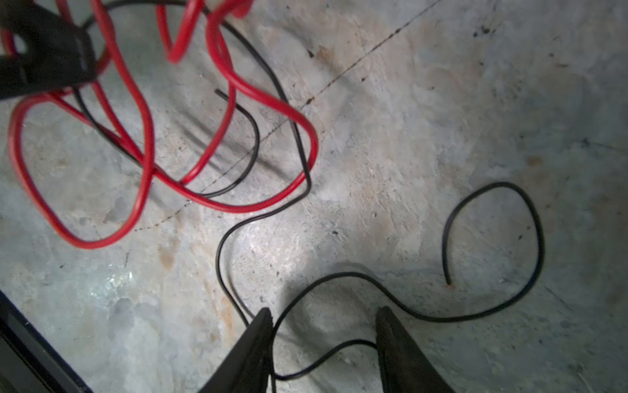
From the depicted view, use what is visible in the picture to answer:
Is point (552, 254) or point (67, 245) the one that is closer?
point (552, 254)

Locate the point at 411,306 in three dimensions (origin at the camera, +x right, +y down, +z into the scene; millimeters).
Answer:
(38, 45, 94)

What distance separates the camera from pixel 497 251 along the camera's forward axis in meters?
0.087

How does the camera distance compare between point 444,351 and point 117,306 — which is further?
point 117,306

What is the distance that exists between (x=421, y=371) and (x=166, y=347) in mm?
129

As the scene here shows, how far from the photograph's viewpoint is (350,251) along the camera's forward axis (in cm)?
9.8

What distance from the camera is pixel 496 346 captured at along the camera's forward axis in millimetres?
88

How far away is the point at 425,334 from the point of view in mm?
93

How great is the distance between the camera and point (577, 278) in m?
0.082

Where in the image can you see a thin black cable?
(442, 319)

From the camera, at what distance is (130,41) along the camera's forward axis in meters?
0.117

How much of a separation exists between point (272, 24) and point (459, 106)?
0.088 meters

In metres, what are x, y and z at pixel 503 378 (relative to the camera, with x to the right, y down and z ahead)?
(0.072, 0.070, 0.088)

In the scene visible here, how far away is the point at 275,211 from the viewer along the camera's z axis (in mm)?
104

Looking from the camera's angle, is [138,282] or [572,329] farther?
[138,282]

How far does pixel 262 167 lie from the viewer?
0.105m

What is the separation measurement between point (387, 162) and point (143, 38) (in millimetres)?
138

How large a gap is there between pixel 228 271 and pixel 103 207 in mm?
83
